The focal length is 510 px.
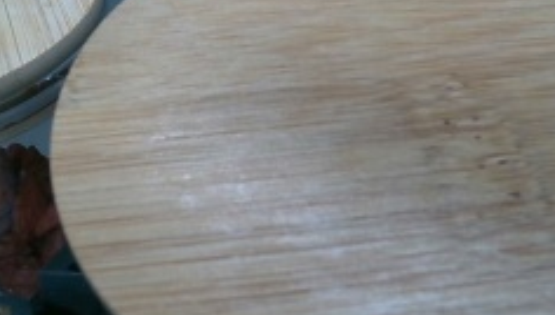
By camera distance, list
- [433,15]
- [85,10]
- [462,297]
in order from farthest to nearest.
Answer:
[85,10] → [433,15] → [462,297]

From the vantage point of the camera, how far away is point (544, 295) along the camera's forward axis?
0.056 m

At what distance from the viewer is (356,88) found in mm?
74

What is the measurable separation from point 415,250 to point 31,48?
80 mm

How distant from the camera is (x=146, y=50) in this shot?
0.079m

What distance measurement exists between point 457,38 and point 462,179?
2.7cm

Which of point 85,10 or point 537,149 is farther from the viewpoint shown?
point 85,10

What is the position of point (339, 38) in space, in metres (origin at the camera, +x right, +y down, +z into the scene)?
(0.010, -0.019, 0.080)

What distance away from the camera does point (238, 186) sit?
0.065 metres

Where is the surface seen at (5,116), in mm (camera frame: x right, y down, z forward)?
(-52, -8, 100)

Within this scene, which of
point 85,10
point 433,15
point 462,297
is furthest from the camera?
point 85,10

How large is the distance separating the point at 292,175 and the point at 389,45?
2.8cm

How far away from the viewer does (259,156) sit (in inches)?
2.66

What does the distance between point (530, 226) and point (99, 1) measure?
0.307 ft

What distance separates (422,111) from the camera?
7.1 cm

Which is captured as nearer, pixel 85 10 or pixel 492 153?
pixel 492 153

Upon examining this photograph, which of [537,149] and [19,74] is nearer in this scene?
[537,149]

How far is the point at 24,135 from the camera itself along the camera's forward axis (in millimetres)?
107

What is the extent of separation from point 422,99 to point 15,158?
0.085 m

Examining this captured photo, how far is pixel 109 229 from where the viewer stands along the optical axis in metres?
0.062

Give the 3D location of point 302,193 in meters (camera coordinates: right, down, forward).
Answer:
(0.003, 0.005, 0.064)

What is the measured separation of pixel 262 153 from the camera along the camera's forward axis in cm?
6.8
